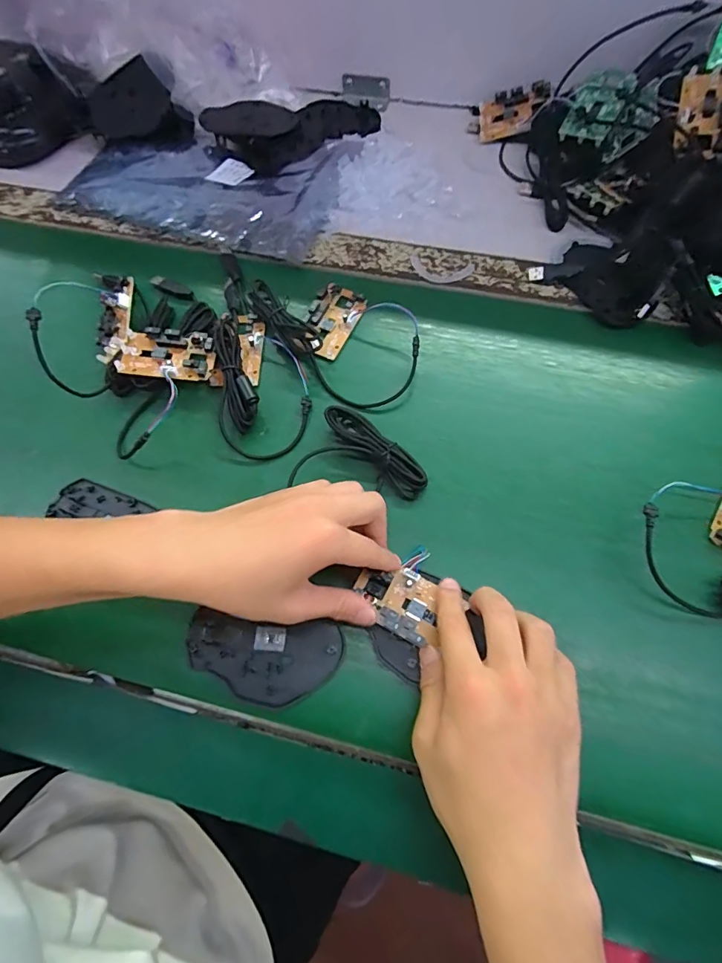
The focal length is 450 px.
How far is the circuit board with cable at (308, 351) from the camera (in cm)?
40.7
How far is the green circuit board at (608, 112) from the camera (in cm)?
43.6
